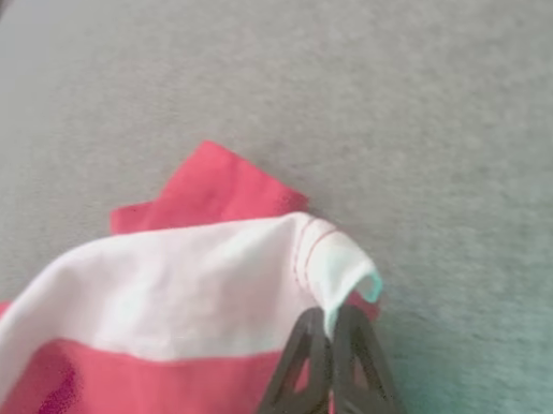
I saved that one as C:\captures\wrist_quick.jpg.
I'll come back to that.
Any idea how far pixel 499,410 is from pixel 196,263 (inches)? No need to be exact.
3
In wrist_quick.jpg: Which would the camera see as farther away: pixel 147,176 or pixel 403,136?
pixel 147,176
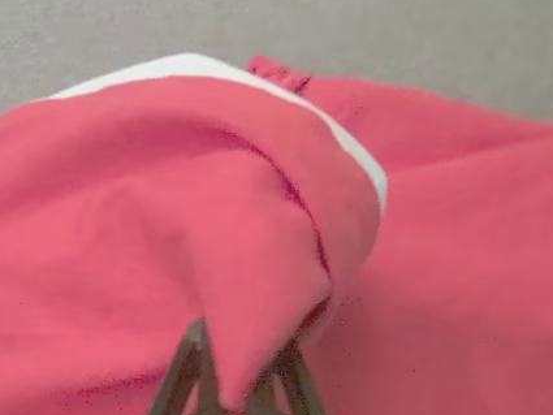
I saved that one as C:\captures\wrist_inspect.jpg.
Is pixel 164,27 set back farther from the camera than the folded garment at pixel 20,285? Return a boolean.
True
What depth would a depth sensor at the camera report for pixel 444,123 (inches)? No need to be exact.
8
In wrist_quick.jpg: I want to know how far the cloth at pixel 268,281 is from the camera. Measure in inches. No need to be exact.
4
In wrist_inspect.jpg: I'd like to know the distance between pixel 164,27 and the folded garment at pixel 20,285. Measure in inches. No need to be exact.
6
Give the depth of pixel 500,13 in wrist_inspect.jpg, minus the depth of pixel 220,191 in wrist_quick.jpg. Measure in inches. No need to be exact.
5
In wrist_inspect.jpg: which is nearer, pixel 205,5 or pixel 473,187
pixel 473,187
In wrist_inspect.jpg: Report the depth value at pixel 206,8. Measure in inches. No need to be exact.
11
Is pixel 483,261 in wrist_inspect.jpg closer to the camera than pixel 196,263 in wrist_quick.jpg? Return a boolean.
False
